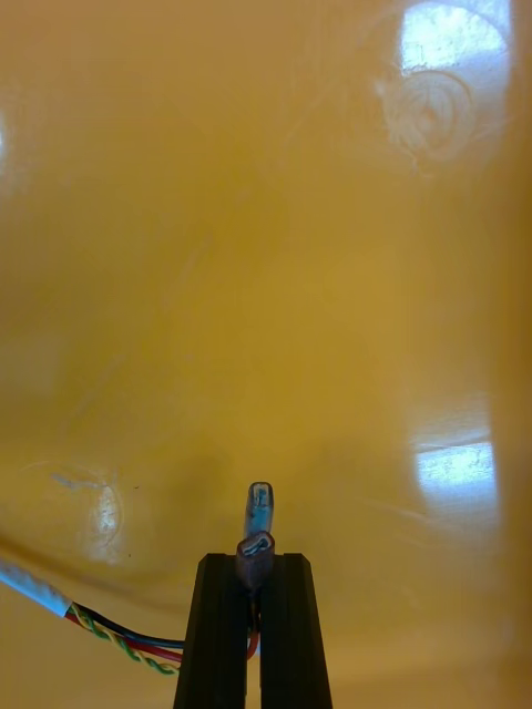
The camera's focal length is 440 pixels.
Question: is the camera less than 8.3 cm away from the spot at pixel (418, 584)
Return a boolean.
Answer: false

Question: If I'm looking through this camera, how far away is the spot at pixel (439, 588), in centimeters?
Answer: roughly 13.4 cm

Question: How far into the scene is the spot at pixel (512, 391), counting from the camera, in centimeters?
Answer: roughly 11.0 cm

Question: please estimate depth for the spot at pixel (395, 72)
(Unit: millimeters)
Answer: roughly 84 mm

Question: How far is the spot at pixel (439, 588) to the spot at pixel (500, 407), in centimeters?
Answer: roughly 6.3 cm

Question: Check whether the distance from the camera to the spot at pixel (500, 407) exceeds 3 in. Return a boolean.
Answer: true

